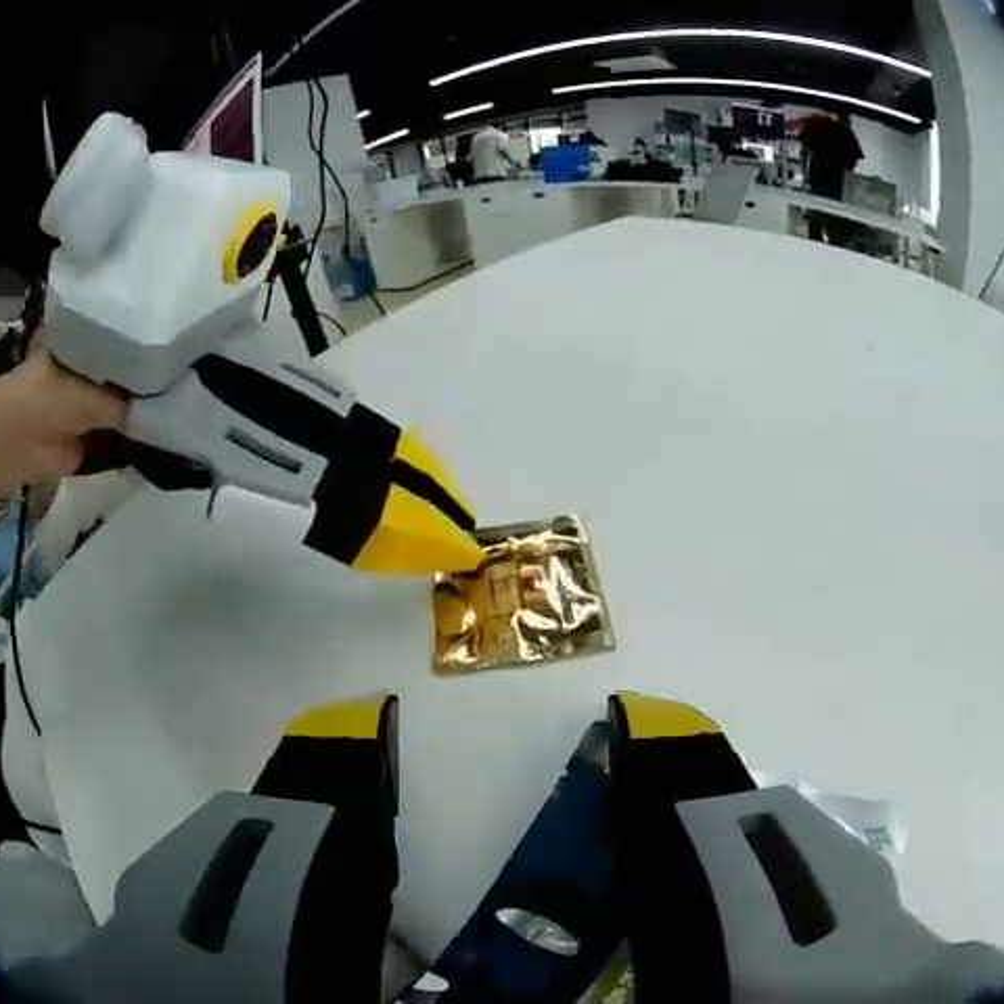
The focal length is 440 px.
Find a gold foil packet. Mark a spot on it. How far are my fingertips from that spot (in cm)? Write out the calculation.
Where the fingertips would meet: pixel (541, 685), depth ≈ 12.8 cm
Gold foil packet: pixel (532, 605), depth ≈ 16.0 cm
Ahead = object depth − fingertip depth = 16.0 − 12.8 = 3.2 cm
Right of the fingertips ≈ -0.1 cm
Down from the fingertips ≈ -1.8 cm
Total distance = √(ahead² + right² + down²) = √(3.2² + (-0.1)² + (-1.8)²) = 3.7 cm
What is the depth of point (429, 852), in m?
0.099
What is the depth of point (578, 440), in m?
0.227
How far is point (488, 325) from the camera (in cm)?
37.3
